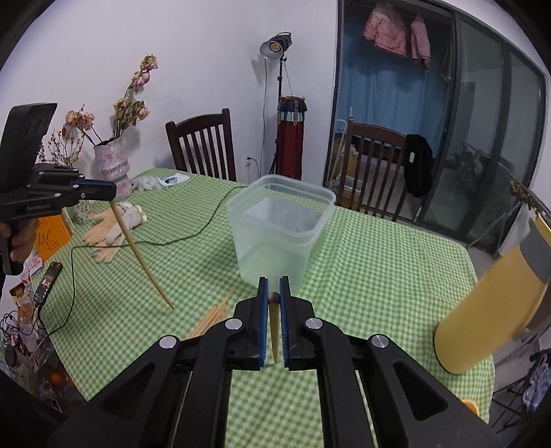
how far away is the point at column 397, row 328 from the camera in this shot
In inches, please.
12.5
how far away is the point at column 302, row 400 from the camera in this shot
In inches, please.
9.2
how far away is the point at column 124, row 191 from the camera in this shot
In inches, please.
26.0
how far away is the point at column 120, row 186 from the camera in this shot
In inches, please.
25.2
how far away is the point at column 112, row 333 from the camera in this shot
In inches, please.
11.1
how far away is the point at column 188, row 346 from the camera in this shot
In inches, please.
2.6
